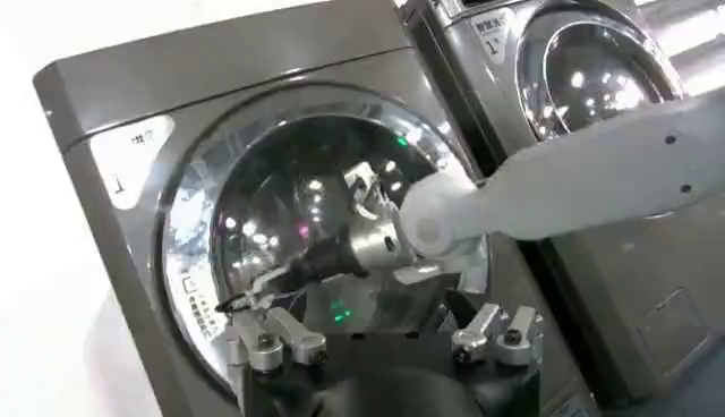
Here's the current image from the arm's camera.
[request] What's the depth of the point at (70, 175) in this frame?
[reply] 0.565 m
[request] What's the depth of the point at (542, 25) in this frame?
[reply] 0.954 m
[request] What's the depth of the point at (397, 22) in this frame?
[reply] 0.830 m
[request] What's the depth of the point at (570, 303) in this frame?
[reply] 0.704 m
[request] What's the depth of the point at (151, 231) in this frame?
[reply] 0.551 m
